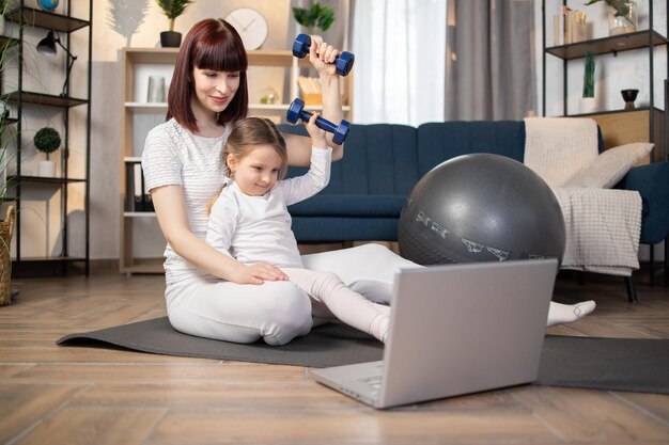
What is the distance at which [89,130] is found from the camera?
3770mm

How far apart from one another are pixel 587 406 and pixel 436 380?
0.25 metres

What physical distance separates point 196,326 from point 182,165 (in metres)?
0.40

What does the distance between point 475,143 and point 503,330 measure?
2.53 m

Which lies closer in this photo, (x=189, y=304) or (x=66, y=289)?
(x=189, y=304)

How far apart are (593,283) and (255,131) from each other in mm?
2552

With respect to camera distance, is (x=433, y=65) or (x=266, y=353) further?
(x=433, y=65)

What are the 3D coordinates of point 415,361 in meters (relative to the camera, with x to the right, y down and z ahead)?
(0.12, 0.21, 0.99)

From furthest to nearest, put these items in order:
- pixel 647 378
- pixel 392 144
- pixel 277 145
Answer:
pixel 392 144 > pixel 277 145 > pixel 647 378

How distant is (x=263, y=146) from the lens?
1.56 meters

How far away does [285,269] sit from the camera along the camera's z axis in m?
1.58

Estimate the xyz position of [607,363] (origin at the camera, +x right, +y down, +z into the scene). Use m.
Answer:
(0.56, 0.29, 1.35)

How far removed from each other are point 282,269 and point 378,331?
35 centimetres

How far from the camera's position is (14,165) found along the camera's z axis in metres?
3.61

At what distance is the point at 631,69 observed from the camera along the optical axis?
3.78 m

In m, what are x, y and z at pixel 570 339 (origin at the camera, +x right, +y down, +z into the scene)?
(0.58, 0.29, 1.61)

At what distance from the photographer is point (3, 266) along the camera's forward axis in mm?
2357

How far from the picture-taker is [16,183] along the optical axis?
3439 millimetres

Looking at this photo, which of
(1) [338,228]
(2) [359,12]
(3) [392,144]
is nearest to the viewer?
(1) [338,228]

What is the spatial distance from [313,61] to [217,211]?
17.7 inches

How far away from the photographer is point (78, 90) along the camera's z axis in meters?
3.96

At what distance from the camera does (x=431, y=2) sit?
4.24m

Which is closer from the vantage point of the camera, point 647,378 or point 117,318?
point 647,378
